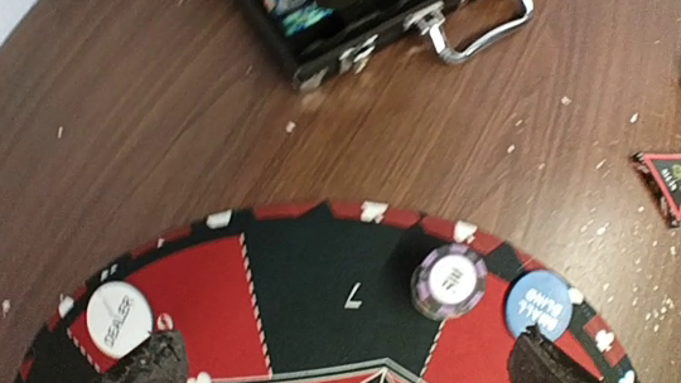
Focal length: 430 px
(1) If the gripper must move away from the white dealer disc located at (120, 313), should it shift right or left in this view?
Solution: right
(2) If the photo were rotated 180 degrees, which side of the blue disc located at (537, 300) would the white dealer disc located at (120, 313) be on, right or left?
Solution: right
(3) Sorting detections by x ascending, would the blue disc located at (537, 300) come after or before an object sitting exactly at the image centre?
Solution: after
